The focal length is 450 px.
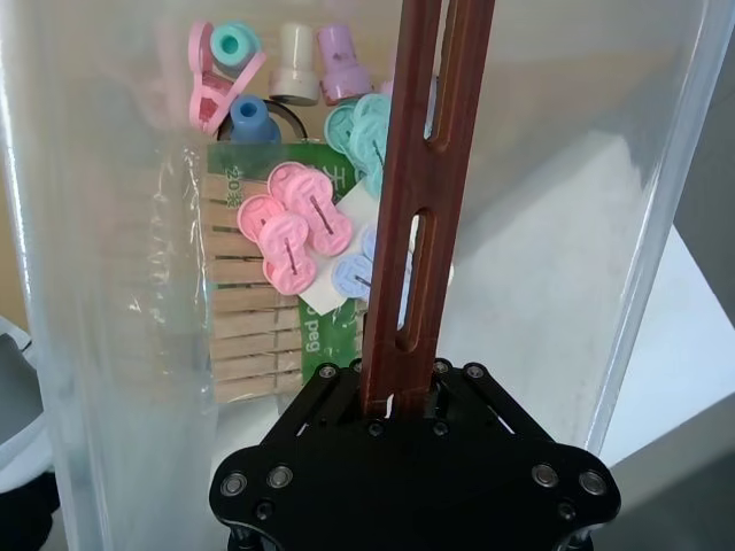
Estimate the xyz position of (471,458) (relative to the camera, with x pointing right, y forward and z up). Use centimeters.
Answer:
(2.7, 11.4, -4.6)

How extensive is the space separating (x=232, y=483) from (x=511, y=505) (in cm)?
6.6

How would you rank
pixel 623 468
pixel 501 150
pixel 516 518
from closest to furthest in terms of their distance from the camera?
pixel 516 518 < pixel 501 150 < pixel 623 468

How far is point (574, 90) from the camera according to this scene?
1.153 feet

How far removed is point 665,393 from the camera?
435mm

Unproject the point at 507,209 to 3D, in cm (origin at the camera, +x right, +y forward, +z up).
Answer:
(11.5, 36.7, 5.4)

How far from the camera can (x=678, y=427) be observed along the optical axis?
49.4 centimetres

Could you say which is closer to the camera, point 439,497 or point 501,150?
point 439,497

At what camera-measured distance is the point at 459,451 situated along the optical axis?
0.116m

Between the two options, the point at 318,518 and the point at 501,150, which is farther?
the point at 501,150

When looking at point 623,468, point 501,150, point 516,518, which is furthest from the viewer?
point 623,468

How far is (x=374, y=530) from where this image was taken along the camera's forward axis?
0.318ft

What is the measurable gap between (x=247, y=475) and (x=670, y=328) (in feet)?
1.394

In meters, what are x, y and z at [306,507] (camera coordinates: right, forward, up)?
(-0.014, 0.102, -0.053)

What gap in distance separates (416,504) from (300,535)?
2.7 centimetres

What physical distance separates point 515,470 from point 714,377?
44.1cm

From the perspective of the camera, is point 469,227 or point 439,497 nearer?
point 439,497

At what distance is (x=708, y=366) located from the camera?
0.425 metres

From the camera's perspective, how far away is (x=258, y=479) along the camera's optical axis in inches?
4.30

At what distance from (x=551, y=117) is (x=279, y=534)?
14.18 inches

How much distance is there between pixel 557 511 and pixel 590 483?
0.013 m

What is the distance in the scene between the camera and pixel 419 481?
108 millimetres

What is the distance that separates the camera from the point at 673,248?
372mm
